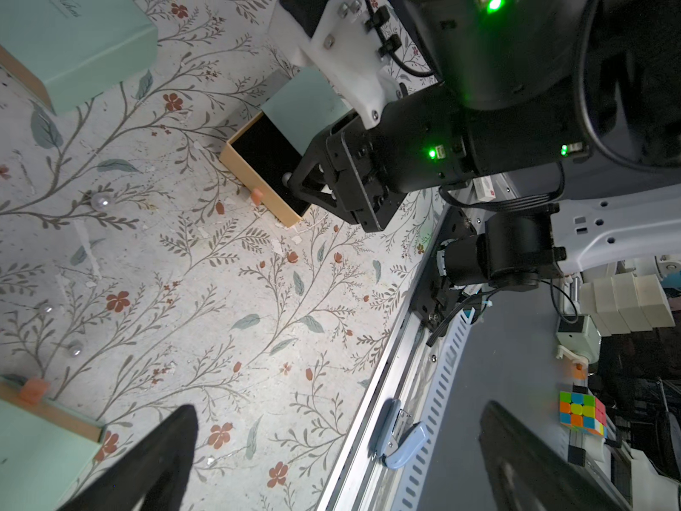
(1) How far to go forward till I'm level with the box at (69, 47)? Tell me briefly.
Solution: Estimated 15.9 cm.
(2) In this wrist-cam shot, is the box at (69, 47) right of the fingers? Return a boolean.
Solution: False
